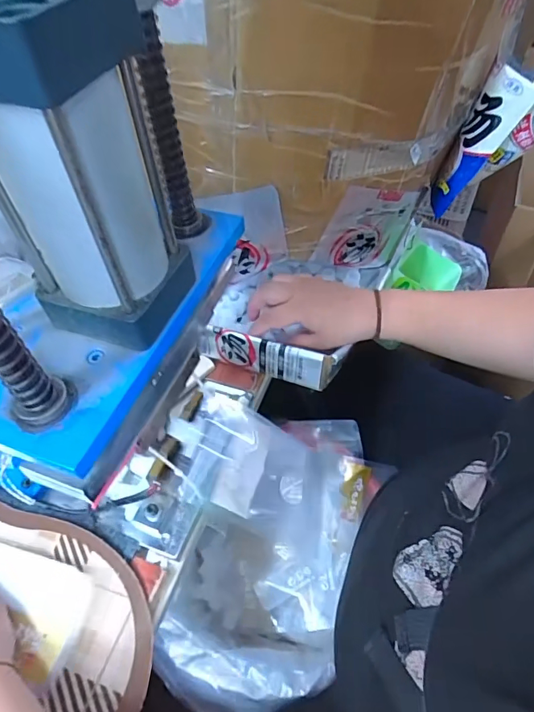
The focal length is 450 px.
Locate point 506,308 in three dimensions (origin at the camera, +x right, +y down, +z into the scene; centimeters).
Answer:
(24.6, -4.9, 46.1)

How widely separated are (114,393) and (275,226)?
1.013ft

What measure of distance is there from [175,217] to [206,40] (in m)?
0.150

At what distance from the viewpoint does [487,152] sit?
534 millimetres

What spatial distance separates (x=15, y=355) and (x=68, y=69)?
5.09 inches

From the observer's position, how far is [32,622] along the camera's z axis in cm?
39.0

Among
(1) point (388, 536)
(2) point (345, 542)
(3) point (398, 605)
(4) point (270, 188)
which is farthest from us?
(2) point (345, 542)

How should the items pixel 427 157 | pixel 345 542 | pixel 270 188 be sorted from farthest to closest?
pixel 345 542 > pixel 427 157 > pixel 270 188

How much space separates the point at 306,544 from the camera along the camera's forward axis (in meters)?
0.614

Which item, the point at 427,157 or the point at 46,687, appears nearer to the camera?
the point at 46,687

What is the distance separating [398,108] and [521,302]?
9.08 inches

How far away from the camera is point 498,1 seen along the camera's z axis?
0.406 m

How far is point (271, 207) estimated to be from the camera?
1.571 ft

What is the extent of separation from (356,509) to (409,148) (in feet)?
1.565

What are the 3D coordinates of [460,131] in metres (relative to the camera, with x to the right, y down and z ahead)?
(0.238, -0.276, 0.555)

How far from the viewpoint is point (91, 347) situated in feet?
0.934

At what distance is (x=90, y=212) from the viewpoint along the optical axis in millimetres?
211

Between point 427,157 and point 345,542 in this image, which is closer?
point 427,157

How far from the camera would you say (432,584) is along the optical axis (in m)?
0.333

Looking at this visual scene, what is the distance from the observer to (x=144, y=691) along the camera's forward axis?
1.212 feet

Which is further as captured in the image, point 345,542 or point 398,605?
point 345,542

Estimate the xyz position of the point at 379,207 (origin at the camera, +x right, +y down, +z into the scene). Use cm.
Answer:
(13.1, -17.3, 52.3)

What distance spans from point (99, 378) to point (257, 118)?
0.939ft
